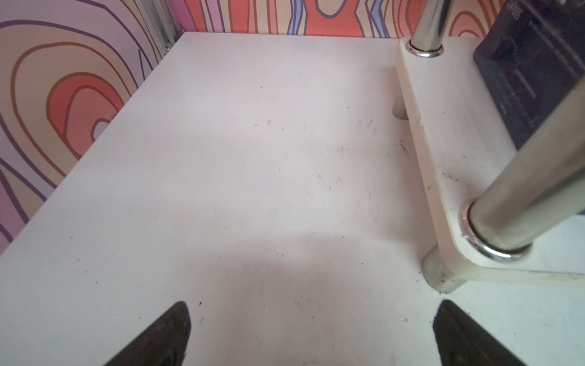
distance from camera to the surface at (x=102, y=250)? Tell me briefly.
The surface at (x=102, y=250) appears at a camera distance of 7.6 inches.
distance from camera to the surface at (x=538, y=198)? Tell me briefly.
The surface at (x=538, y=198) appears at a camera distance of 3.2 inches.
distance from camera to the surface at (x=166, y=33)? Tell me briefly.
The surface at (x=166, y=33) appears at a camera distance of 16.0 inches.
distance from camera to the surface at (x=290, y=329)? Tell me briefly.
The surface at (x=290, y=329) appears at a camera distance of 6.0 inches.
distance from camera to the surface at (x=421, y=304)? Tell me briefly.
The surface at (x=421, y=304) appears at a camera distance of 6.0 inches.
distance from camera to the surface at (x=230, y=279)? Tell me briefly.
The surface at (x=230, y=279) appears at a camera distance of 6.8 inches.
